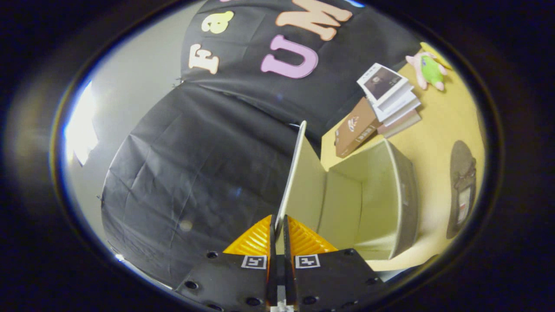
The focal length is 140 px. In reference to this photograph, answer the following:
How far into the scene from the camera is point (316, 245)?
8.3cm

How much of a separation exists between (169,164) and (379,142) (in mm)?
879

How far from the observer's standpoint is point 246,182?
767 mm

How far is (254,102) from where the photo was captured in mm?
963

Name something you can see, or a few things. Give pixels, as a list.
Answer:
- yellow table (438, 130)
- plush toy (429, 69)
- lid (295, 173)

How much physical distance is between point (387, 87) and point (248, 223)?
91.6 centimetres

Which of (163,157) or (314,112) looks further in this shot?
(314,112)

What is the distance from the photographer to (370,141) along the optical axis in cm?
49.3

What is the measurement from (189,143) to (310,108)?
829 mm

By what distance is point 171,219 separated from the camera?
483 mm

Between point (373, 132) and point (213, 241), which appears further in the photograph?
point (213, 241)

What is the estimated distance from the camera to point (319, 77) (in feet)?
2.32

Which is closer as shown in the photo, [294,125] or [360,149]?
[360,149]

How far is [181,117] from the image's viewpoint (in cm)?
72.5

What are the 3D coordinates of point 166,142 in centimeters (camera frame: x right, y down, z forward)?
(-66.4, -12.7, 61.9)

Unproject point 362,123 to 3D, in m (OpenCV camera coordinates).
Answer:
(0.317, -0.170, 0.475)

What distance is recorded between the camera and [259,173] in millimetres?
826

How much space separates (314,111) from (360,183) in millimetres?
735
